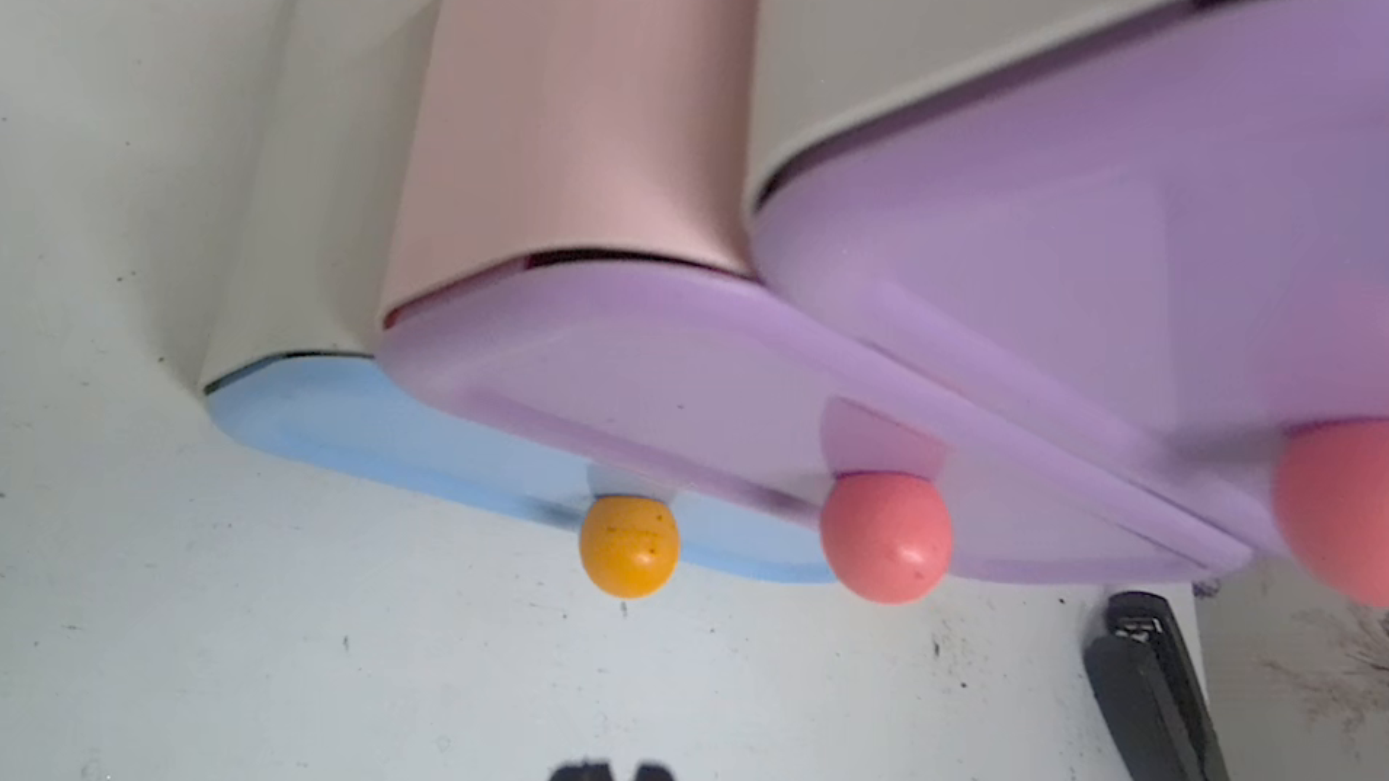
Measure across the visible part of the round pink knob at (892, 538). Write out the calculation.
Actual size ≈ 2.2 cm
Edge pixels: (821, 538), (951, 538)
Size in the image = 951 - 821 = 130 px
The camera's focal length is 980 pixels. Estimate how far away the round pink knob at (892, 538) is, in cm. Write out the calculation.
Depth = focal length * actual size / size in the image = 980 * 2.2 / 130 = 16.6 cm
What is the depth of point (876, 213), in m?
0.089
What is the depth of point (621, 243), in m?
0.109
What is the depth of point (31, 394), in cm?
19.4
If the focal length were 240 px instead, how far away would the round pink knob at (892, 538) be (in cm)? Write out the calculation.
Depth = focal length * actual size / size in the image = 240 * 2.2 / 130 = 4.1 cm
